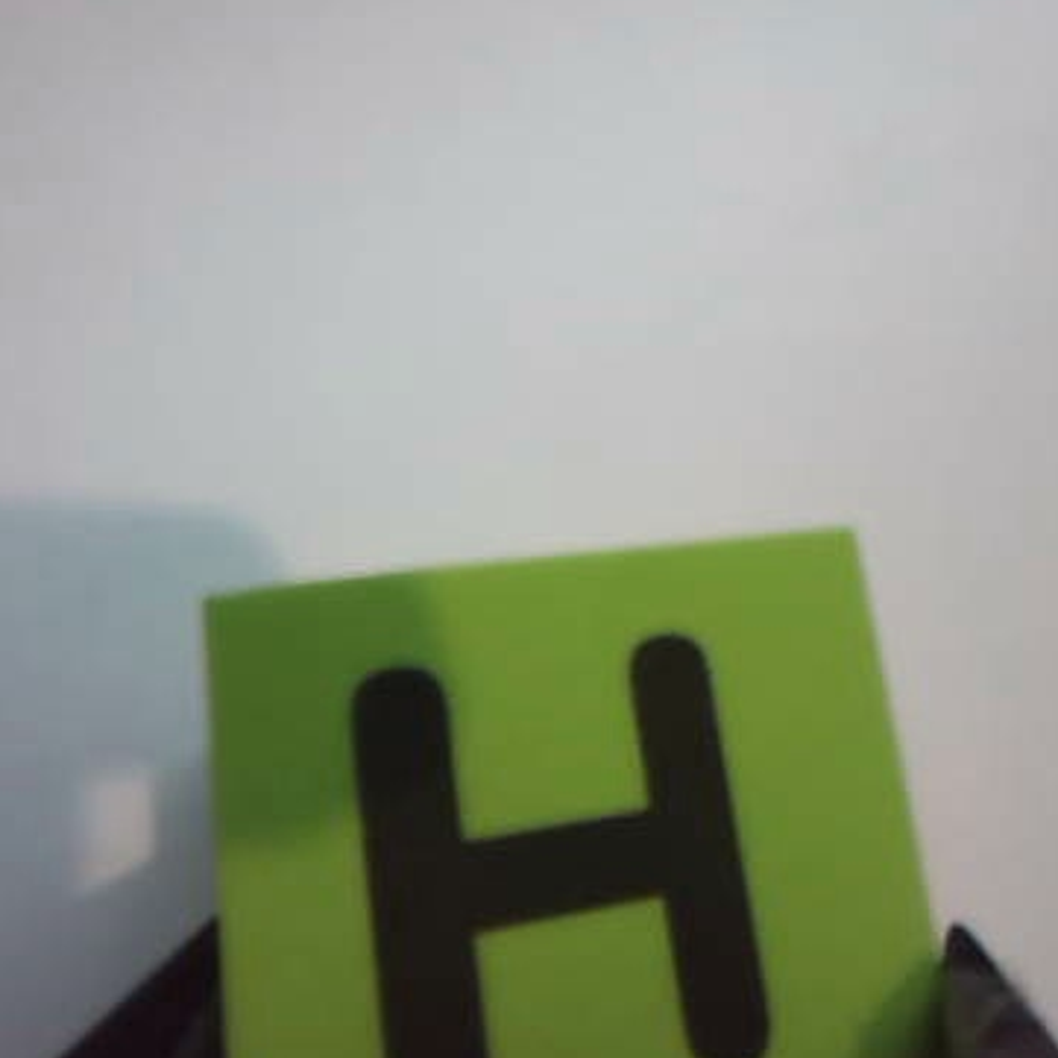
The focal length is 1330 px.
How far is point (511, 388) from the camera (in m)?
0.155
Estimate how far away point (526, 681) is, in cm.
9.3
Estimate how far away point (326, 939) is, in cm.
8.5
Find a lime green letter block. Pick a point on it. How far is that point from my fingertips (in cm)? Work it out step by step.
Where the fingertips would meet: at (589, 976), depth: about 9.5 cm
Lime green letter block: at (567, 848), depth: about 9.0 cm
Ahead = object depth - fingertip depth = 9.0 - 9.5 = -0.5 cm
Right of the fingertips: about -0.1 cm
Down from the fingertips: about -1.0 cm
Total distance = sqrt(ahead^2 + right^2 + down^2) = sqrt((-0.5)^2 + (-0.1)^2 + (-1.0)^2) = 1.1 cm
